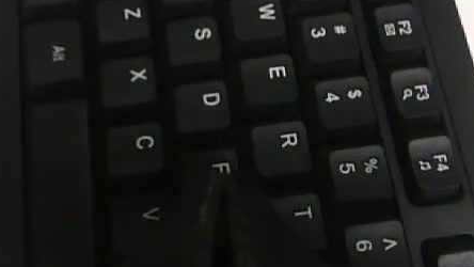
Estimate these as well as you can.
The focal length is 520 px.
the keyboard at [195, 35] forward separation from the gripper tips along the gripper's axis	1.7 in
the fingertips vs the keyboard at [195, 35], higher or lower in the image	lower
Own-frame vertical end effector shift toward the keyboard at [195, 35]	up
